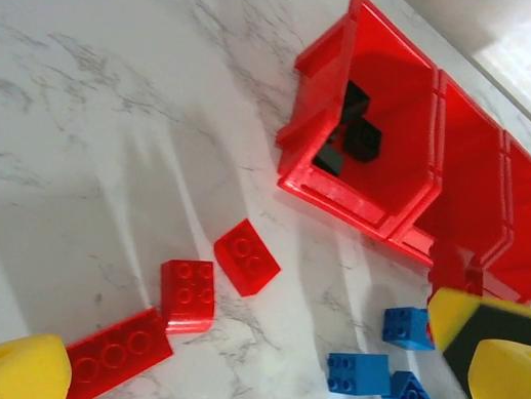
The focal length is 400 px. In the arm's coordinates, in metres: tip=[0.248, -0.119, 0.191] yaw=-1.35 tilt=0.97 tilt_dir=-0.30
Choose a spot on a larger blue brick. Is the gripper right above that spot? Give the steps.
Larger blue brick: at (356, 373)
Where the gripper would land: (99, 351)
Offset right in the image: about 0.189 m
Offset up in the image: about -0.016 m
Image right, in the arm's axes = (cos(yaw), sin(yaw)) = (cos(-1.35), sin(-1.35)) = (0.219, -0.976)
Image up, in the arm's axes = (-sin(yaw), cos(yaw)) = (0.976, 0.219)
Move = offset right * image right + offset up * image up = 0.189 * (0.219, -0.976) + (-0.016) * (0.976, 0.219) = (0.026, -0.188) m
Target = tip + move = (0.248, -0.119) + (0.026, -0.188) = (0.274, -0.307) m
Length of the move = sqrt(0.026^2 + (-0.188)^2) = 0.190 m
Lined up (within 0.02 m)? 0.190 >= 0.02, so no
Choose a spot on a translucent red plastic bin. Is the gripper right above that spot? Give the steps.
Translucent red plastic bin: at (452, 193)
Where the gripper would land: (99, 351)
Offset right in the image: about 0.366 m
Offset up in the image: about 0.177 m
Image right, in the arm's axes = (cos(yaw), sin(yaw)) = (cos(-1.35), sin(-1.35)) = (0.219, -0.976)
Image up, in the arm's axes = (-sin(yaw), cos(yaw)) = (0.976, 0.219)
Move = offset right * image right + offset up * image up = 0.366 * (0.219, -0.976) + 0.177 * (0.976, 0.219) = (0.253, -0.318) m
Target = tip + move = (0.248, -0.119) + (0.253, -0.318) = (0.501, -0.437) m
Length of the move = sqrt(0.253^2 + (-0.318)^2) = 0.406 m
Lined up (within 0.02 m)? 0.406 >= 0.02, so no
